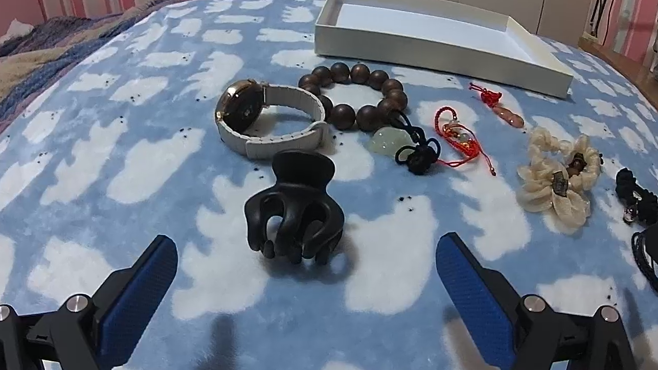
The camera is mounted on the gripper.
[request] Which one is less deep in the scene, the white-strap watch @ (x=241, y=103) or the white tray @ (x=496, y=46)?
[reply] It's the white-strap watch.
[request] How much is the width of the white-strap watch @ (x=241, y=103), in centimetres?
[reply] 8 centimetres
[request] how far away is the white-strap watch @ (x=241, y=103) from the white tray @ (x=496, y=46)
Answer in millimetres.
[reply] Roughly 414 millimetres in a straight line.
